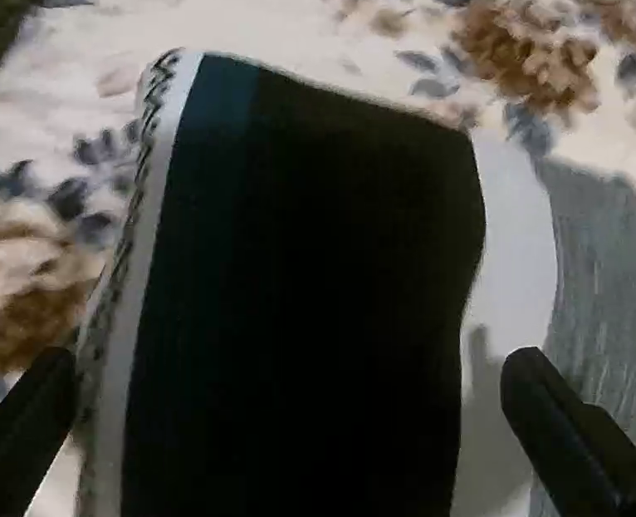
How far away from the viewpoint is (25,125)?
18.4 cm

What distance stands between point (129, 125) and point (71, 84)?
3.6 cm

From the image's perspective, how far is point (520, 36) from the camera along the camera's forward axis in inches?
11.95

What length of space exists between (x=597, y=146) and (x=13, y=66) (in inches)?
13.07

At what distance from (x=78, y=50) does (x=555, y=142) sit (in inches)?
10.32

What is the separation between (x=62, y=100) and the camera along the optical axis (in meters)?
0.193

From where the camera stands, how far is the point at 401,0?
0.913 ft

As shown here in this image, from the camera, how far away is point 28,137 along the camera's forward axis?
183 millimetres

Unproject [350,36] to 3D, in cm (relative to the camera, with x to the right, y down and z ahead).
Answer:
(1.9, -11.7, 25.2)

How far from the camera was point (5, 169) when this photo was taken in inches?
6.94

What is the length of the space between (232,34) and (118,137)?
0.081m

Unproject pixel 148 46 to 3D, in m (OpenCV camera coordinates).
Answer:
(-0.079, -0.098, 0.214)

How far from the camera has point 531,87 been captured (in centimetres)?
28.3

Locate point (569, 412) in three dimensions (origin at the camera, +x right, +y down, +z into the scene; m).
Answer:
(0.052, 0.033, 0.093)

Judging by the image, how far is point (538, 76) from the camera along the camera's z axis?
0.290 m

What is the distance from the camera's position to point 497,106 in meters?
0.265
